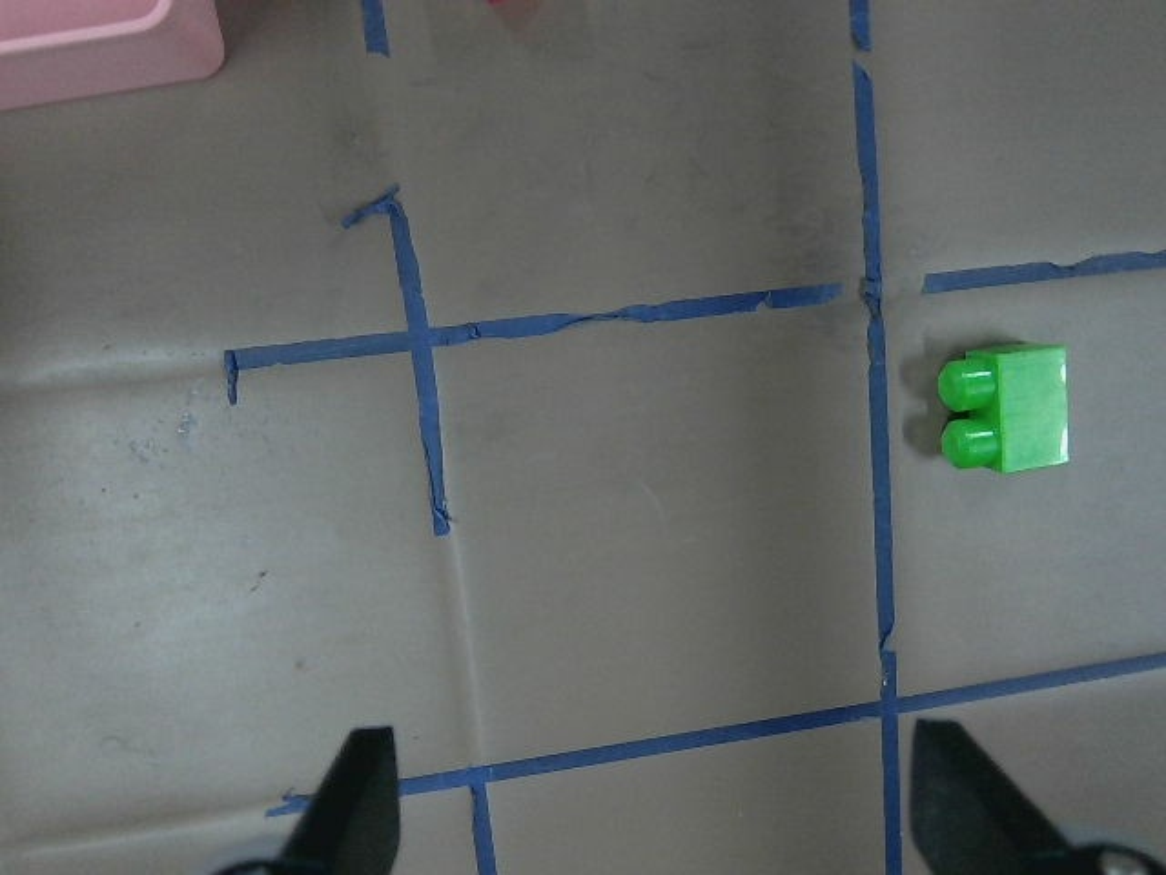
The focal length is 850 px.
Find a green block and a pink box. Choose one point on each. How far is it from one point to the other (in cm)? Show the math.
Green block: at (1010, 391), depth: about 43.2 cm
Pink box: at (66, 50), depth: about 29.5 cm
Gap across the image: about 41.4 cm
Depth gap = 43.2 - 29.5 = 13.7 cm
Total distance = sqrt(gap across the image^2 + depth gap^2) = sqrt(41.4^2 + 13.7^2) = 43.6 cm
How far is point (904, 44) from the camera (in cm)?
42.8
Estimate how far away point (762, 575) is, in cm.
46.7
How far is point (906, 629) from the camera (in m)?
0.484
